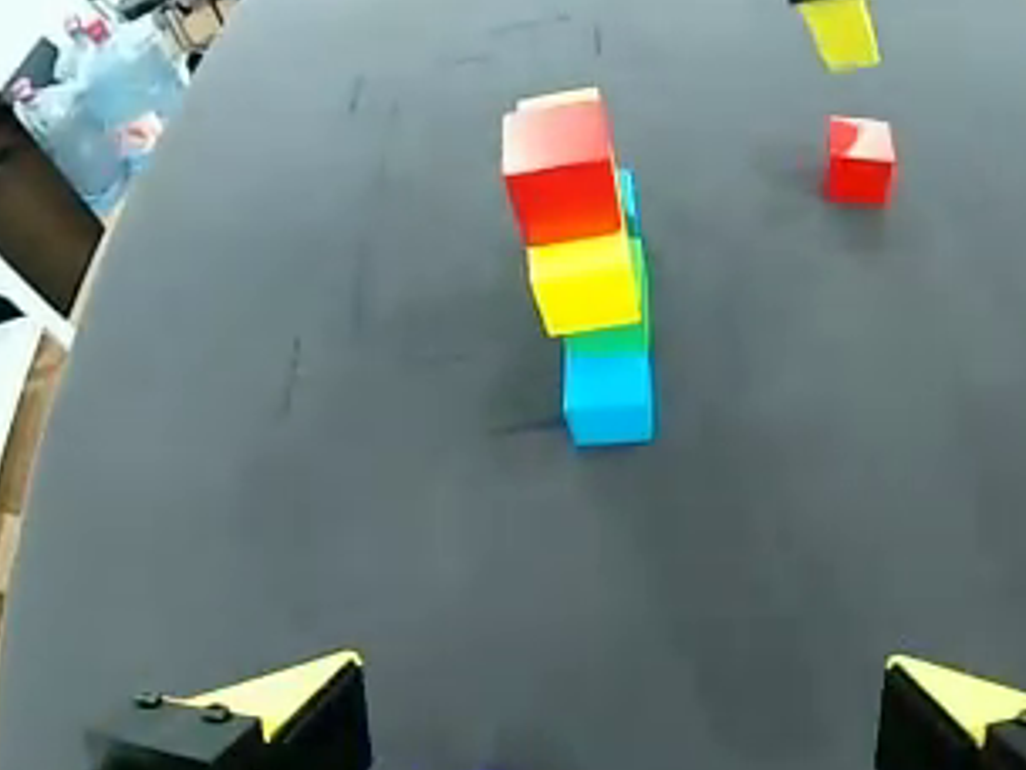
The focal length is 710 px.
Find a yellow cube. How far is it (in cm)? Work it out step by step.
Position in the image: (582, 281)
Edges: (536, 295), (635, 275)
Size in the image = √((635 - 536)² + (295 - 275)²) = 101 px
Real size ≈ 3.0 cm
Depth = focal length × real size / size in the image = 710 × 3.0 / 101 = 21.1 cm
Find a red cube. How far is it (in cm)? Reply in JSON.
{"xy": [862, 146], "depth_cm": 30.3}
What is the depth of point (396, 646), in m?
0.25
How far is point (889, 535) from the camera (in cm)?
24.8
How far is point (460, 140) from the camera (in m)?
0.38
